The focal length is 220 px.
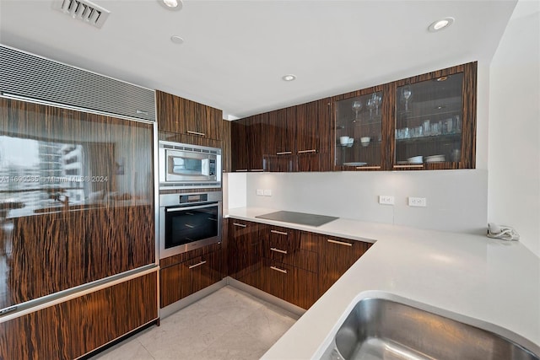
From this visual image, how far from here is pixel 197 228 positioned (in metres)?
2.37

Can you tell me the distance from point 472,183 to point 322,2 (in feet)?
5.99

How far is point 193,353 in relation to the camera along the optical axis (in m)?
1.74

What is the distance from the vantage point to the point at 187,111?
227 centimetres

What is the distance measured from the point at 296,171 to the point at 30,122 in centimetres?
214

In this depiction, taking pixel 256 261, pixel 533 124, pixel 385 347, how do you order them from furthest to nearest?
pixel 256 261
pixel 533 124
pixel 385 347

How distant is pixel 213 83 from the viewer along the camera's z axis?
1.98 meters

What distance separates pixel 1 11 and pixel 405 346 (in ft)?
8.09

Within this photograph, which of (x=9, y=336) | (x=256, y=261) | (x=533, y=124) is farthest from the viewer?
(x=256, y=261)

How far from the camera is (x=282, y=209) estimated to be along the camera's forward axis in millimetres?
3002

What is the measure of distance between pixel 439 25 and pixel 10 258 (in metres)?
2.83

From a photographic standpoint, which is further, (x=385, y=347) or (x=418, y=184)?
(x=418, y=184)

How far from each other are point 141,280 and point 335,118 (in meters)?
2.37

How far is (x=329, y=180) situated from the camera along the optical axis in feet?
8.50

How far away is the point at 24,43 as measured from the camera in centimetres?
136

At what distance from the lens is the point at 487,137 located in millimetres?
1620

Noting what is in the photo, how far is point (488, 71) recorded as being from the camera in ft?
5.12

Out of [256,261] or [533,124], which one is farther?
[256,261]

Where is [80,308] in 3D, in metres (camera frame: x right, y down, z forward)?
(-1.38, 0.94, 1.57)

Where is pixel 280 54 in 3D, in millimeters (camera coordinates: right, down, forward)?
(73, -872, 1491)

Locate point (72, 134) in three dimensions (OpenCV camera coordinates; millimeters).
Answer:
(-1400, -324, 1528)

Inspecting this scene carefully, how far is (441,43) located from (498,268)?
135 centimetres

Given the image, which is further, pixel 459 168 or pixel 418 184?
pixel 418 184
